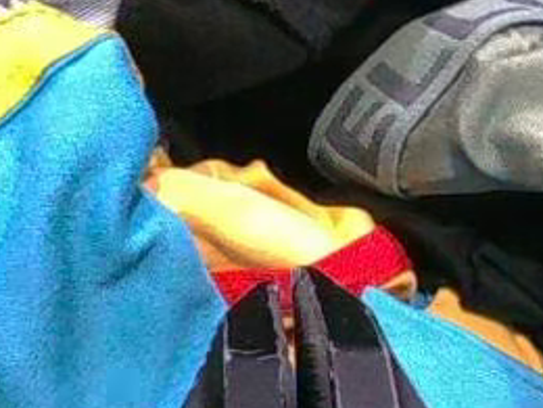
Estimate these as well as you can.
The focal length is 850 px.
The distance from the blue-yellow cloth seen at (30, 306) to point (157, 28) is 64 millimeters.
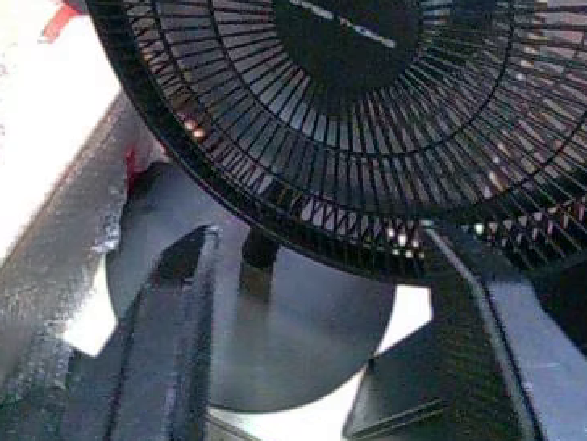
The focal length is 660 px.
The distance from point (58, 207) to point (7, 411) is 236 millimeters.
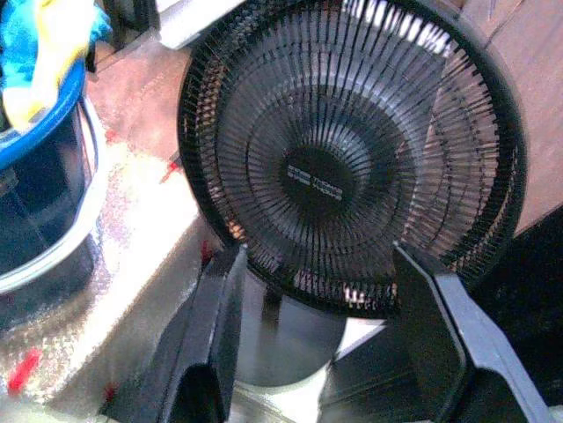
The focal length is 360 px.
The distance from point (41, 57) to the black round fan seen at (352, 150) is 276 millimeters.
